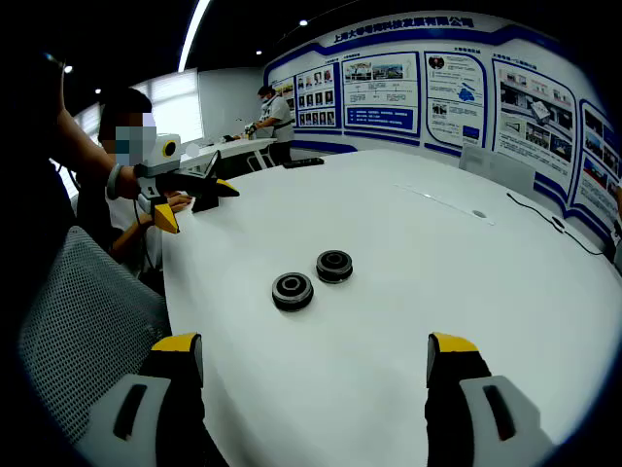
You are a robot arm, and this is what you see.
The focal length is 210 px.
The surface at (224, 274) is at a depth of 10 inches.
From where the picture was taken, the surface at (388, 311) is about 8 inches away.
From the viewpoint of this photo, the surface at (285, 170) is 27 inches away.
The estimated distance from the surface at (388, 311) to the surface at (419, 82) is 93 inches.
The straight-line distance between the surface at (286, 373) and the surface at (285, 170) is 26 inches.
The surface at (224, 274) and the surface at (272, 81) sit about 178 inches from each other.
The camera sees the surface at (419, 82) at a depth of 58 inches.
